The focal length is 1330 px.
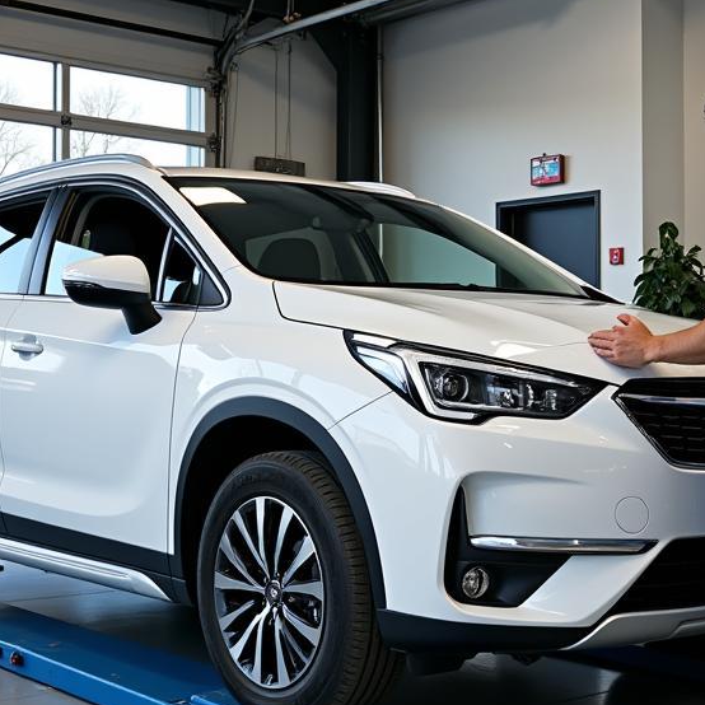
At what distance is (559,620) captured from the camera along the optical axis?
2849mm

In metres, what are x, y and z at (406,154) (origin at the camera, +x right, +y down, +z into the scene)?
(0.45, -1.65, 11.12)

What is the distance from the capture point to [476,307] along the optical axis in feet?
10.8

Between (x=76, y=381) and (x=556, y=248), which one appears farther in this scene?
(x=556, y=248)

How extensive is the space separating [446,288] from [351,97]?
7.75 meters

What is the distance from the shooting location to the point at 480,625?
2.85 m

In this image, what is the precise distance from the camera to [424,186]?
35.7ft

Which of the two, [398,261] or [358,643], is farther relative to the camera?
[398,261]

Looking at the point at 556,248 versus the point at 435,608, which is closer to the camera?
the point at 435,608

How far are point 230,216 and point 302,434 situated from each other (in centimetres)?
85

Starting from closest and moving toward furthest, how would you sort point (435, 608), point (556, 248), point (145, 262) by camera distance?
point (435, 608)
point (145, 262)
point (556, 248)

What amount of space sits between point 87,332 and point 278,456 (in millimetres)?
953

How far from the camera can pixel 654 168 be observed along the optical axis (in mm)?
8952

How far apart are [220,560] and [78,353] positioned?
2.93ft

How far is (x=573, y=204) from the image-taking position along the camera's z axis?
9540 millimetres

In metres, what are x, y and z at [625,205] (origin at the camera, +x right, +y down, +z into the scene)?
(1.87, -1.01, 9.00)

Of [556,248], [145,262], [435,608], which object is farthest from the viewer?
[556,248]

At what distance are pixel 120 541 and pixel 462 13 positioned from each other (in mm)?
7603

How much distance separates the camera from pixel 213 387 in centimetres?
341

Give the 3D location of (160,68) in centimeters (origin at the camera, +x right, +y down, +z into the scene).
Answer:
(-149, -223, 1057)

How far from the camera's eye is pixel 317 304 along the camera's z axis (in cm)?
325

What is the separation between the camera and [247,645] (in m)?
3.32

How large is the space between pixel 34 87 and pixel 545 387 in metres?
7.80
